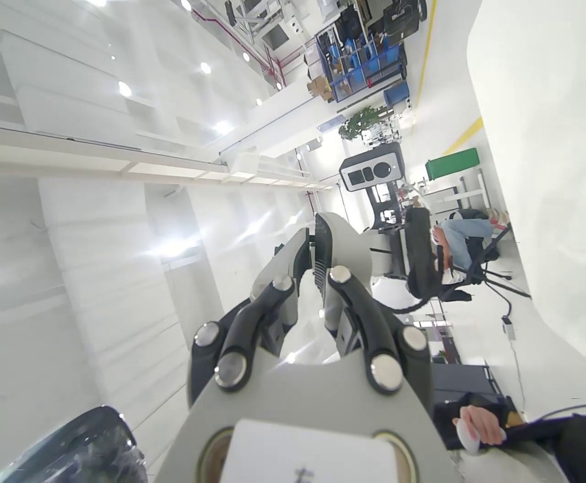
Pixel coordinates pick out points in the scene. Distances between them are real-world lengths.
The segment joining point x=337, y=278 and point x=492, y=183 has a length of 2.81m.
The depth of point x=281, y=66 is 6.11m.
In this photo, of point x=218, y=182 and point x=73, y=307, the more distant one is point x=218, y=182.
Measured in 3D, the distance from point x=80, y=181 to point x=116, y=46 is 2.48m.
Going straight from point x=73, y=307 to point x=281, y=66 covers 7.45m.
